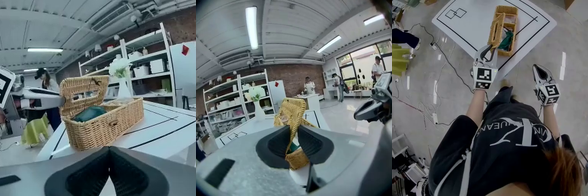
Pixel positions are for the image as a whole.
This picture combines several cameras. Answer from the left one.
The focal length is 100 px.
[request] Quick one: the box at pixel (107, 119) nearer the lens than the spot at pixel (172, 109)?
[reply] yes
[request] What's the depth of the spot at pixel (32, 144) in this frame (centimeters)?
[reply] roughly 179.2 cm
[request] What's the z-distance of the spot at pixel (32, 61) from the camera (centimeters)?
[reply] roughly 456.0 cm
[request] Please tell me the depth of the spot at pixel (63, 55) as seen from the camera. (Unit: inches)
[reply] roughly 187.5 in
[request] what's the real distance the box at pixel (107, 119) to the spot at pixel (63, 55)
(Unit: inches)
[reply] roughly 208.7 in
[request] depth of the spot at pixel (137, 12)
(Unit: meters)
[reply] roughly 1.882 m
